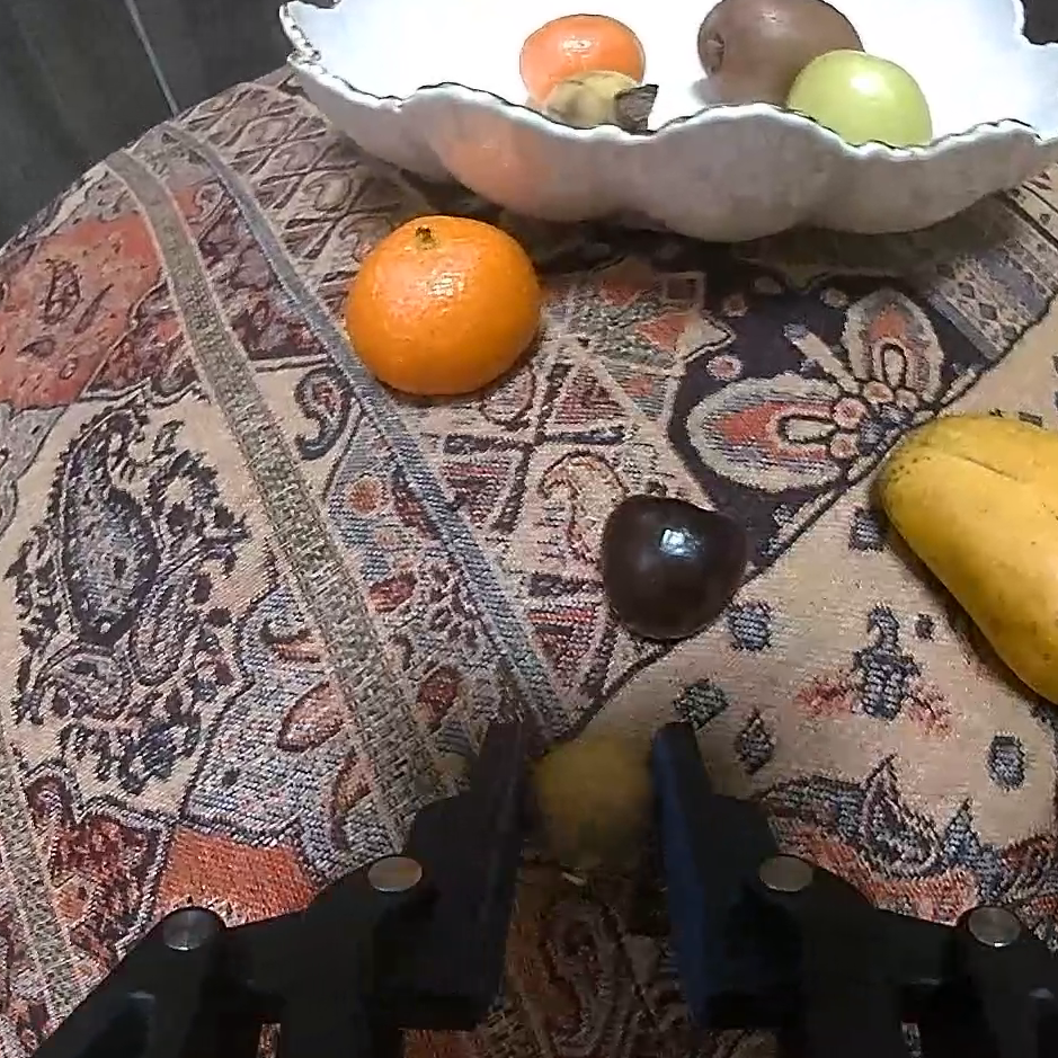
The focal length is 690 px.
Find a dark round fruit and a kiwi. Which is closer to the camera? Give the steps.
Dark round fruit: pixel (672, 565), depth ≈ 12.4 cm
Kiwi: pixel (766, 39), depth ≈ 17.6 cm
Comparison: 12.4 < 17.6
Closer: dark round fruit
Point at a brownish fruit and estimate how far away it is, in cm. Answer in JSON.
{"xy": [589, 98], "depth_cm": 13.2}
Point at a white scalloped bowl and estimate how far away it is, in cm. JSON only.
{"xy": [709, 177], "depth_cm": 13.1}
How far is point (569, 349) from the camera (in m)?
0.172
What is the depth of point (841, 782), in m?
0.122
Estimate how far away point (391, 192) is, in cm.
21.0
